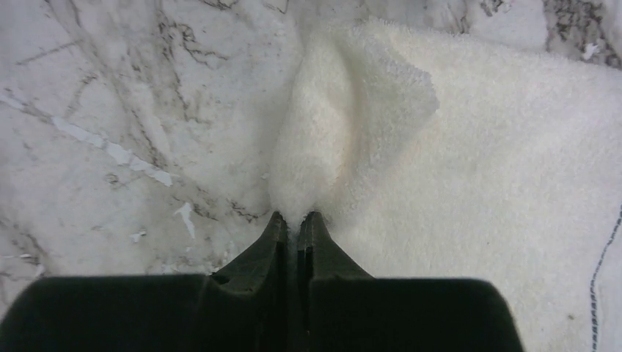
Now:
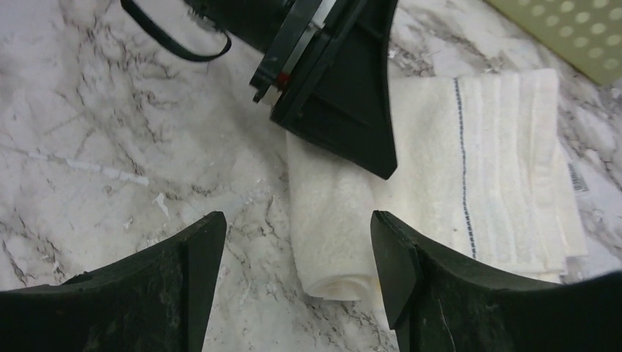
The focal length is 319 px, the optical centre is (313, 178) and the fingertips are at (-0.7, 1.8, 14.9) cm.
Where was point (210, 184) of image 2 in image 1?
[259, 206]
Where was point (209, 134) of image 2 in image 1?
[270, 126]
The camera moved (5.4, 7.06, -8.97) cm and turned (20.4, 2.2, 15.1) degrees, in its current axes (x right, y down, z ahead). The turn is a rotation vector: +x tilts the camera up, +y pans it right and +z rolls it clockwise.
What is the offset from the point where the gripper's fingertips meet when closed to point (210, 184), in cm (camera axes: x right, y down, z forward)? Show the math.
Same point in image 1: (259, 206)
Lens distortion: small
Corrected for the turn = (259, 206) rotated by (-20.4, -2.2, -15.1) degrees = (266, 346)
Disparity in y = 346 − 184 = 162 px
Pixels from centre = 346 − 178 = 168 px
Depth = (focal length × move down − pixels from centre × move ahead) / disparity = (319 × 7.06 − 168 × (-8.97)) / 162 = (2252.14 − (-1506.96)) / 162 = 3759.1 / 162 = 23.2 cm
Right of the camera = (x − centre x) × depth / focal length = (210 − 313) × 23.2 / 319 = -7.5 cm
Down from the camera = (y − centre y) × depth / focal length = (184 − 178) × 23.2 / 319 = 0.4 cm
From the fingertips = (right, down, depth) − fingertips = (-7.5, 0.4, 23.2) − (-0.7, 1.8, 14.9) = (-6.8, -1.4, 8.3) cm
Between the fingers? no
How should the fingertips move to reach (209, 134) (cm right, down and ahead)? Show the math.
Same point in image 1: (270, 126)
Lens distortion: small
Corrected for the turn = (270, 126) rotated by (-20.4, -2.2, -15.1) degrees = (260, 255)
Disparity in y = 255 − 134 = 121 px
Pixels from centre = 255 − 178 = 77 px
Depth = (focal length × move down − pixels from centre × move ahead) / disparity = (319 × 7.06 − 77 × (-8.97)) / 121 = (2252.14 − (-690.69)) / 121 = 2942.83 / 121 = 24.3 cm
Right of the camera = (x − centre x) × depth / focal length = (209 − 313) × 24.3 / 319 = -7.9 cm
Down from the camera = (y − centre y) × depth / focal length = (134 − 178) × 24.3 / 319 = -3.4 cm
From the fingertips = (right, down, depth) − fingertips = (-7.9, -3.4, 24.3) − (-0.7, 1.8, 14.9) = (-7.2, -5.2, 9.4) cm
Between the fingers? no
